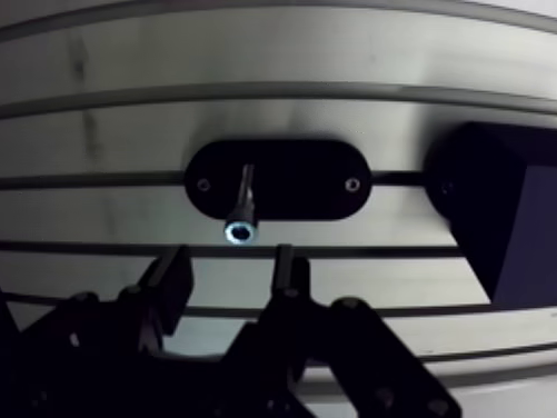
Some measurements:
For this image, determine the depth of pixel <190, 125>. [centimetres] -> ~23.1 centimetres.
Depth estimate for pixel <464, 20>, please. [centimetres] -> ~19.6 centimetres.
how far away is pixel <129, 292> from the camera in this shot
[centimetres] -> ~13.5 centimetres.
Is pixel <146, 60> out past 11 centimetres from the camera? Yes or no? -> Yes.
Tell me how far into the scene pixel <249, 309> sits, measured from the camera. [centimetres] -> ~29.2 centimetres.
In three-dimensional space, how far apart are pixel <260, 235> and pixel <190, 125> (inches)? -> ~3.1 inches.
